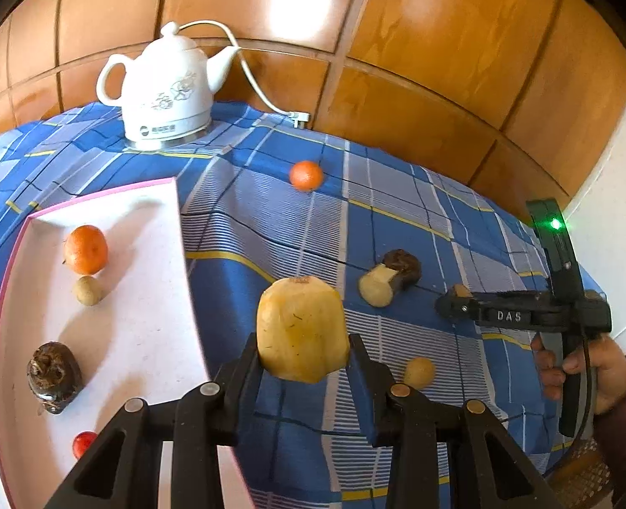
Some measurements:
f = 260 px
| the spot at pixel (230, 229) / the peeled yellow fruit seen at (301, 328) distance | 5.7 inches |
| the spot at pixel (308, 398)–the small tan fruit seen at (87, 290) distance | 7.0 inches |
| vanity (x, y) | Not in frame |
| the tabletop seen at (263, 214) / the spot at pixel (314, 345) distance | 7.5 inches |
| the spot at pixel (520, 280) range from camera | 13.6 inches |
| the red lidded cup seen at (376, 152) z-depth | No red lidded cup in this image |
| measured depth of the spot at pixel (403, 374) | 7.2 inches |
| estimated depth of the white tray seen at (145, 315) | 6.1 inches |
